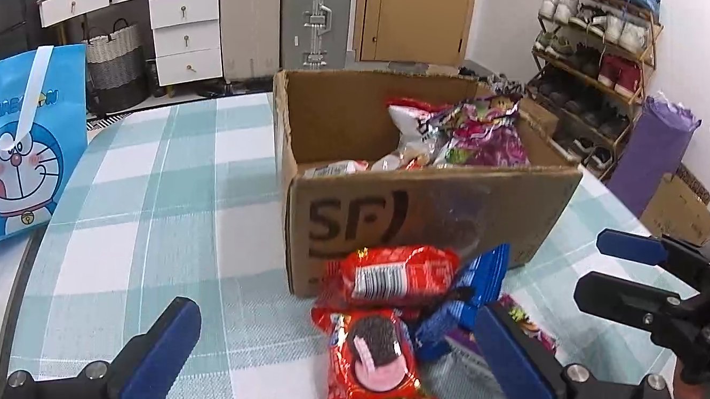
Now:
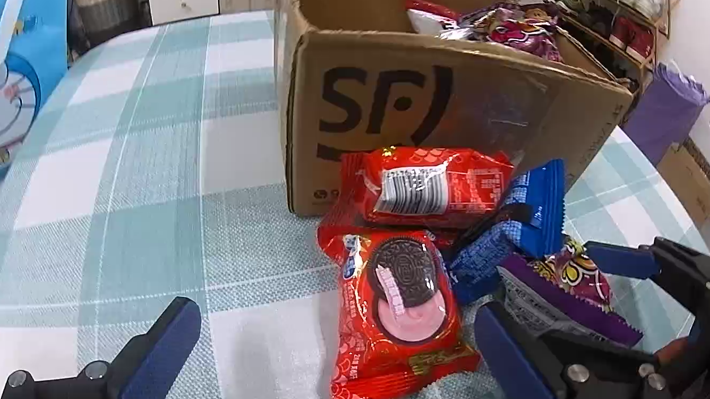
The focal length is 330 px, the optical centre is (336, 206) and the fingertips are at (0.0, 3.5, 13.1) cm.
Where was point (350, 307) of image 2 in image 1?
[335, 366]
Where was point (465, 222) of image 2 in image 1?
[425, 301]
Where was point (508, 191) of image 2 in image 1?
[460, 274]
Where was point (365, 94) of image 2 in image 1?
[341, 215]
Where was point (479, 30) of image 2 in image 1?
[447, 126]
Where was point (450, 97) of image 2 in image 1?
[407, 210]
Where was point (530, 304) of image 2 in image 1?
[473, 362]
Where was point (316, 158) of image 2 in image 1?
[308, 258]
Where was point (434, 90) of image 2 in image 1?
[394, 207]
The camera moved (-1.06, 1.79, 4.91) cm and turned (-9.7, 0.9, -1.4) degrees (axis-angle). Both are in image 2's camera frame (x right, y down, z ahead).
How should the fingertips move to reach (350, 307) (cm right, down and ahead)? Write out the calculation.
Same point in image 1: (335, 366)
Lens distortion: small
With the camera's turn undone = (335, 366) rotated by (9.7, -0.9, 1.4) degrees = (327, 302)
Parallax in x = 327 - 350 = -23 px
Pixels from centre = 327 - 336 = -9 px
Depth = (focal length * move right - pixels from centre * move ahead) / parallax = (330 * (-1.06) - (-9) * 4.91) / (-23) = (-349.8 - (-44.19)) / (-23) = -305.61 / (-23) = 13.3 cm
Right of the camera = (x - centre x) * depth / focal length = (350 - 336) * 13.3 / 330 = 0.6 cm
Down from the camera = (y - centre y) * depth / focal length = (307 - 206) * 13.3 / 330 = 4.1 cm
From the fingertips = (right, down, depth) - fingertips = (0.6, 4.1, 13.3) - (0.0, 3.5, 13.1) = (0.6, 0.6, 0.2) cm
Between the fingers? yes
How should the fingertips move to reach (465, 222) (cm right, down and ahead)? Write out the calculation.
Same point in image 1: (425, 301)
Lens distortion: small
With the camera's turn undone = (425, 301) rotated by (9.7, -0.9, 1.4) degrees = (415, 245)
Parallax in x = 415 - 465 = -50 px
Pixels from centre = 415 - 336 = 79 px
Depth = (focal length * move right - pixels from centre * move ahead) / parallax = (330 * (-1.06) - 79 * 4.91) / (-50) = (-349.8 - 387.89) / (-50) = -737.69 / (-50) = 14.8 cm
Right of the camera: about 6.1 cm
Down from the camera: about 0.8 cm
From the fingertips = (right, down, depth) - fingertips = (6.1, 0.8, 14.8) - (0.0, 3.5, 13.1) = (6.1, -2.7, 1.7) cm
Between the fingers? no
